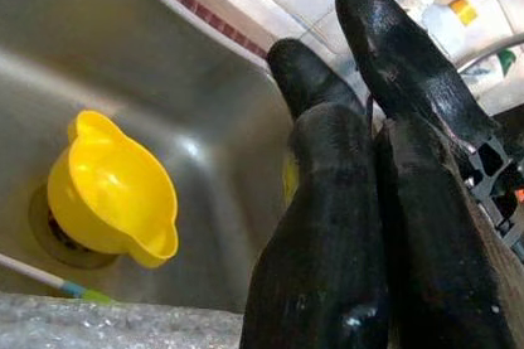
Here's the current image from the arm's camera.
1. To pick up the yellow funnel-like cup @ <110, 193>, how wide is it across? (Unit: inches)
4.7 inches
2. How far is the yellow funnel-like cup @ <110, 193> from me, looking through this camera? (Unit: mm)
445 millimetres
